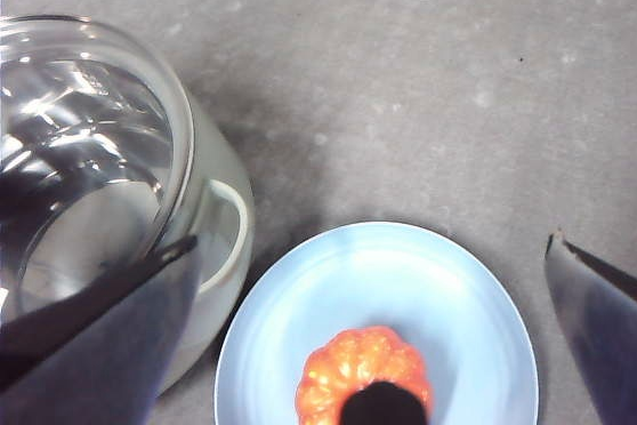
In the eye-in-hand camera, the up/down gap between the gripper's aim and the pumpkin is 5.7 inches down.
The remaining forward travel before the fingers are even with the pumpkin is 4.6 inches.
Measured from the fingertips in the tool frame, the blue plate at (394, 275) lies 0.6 inches to the right, 5.8 inches down and 7.8 inches forward.
